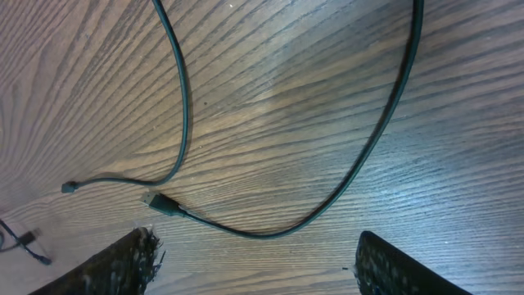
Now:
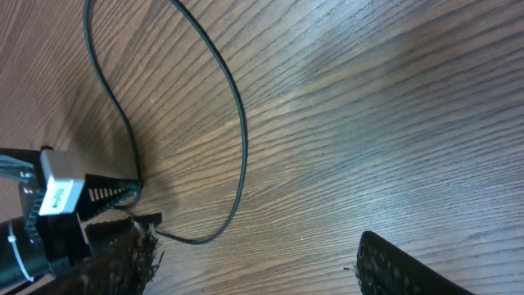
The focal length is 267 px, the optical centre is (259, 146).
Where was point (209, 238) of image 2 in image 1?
[278, 231]
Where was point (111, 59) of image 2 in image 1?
out of view
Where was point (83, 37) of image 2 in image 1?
out of view
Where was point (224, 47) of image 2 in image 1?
out of view
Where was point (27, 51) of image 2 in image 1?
out of view
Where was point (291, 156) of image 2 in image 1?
[488, 106]
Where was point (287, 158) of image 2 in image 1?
[479, 110]
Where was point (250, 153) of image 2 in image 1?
[402, 101]
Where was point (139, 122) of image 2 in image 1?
[199, 47]
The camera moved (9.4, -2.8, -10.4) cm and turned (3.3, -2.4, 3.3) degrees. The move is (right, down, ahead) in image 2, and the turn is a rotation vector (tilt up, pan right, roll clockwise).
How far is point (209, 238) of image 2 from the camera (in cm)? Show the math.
In image 1: (278, 231)
Lens distortion: small
Without the rotation = (278, 231) rotated by (-3.3, 2.4, -3.3) degrees = (295, 247)
Disparity in x = 295 − 209 = 86 px
Pixels from centre = 295 − 259 = 36 px
Depth = (focal length × move right − pixels from centre × move ahead) / disparity = (267 × 9.4 − 36 × (-10.4)) / 86 = (2509.8 − (-374.4)) / 86 = 2884.2 / 86 = 33.5 cm
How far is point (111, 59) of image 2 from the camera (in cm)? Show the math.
In image 1: out of view, so can't triangulate
Depth by eye ≈ 26.5 cm
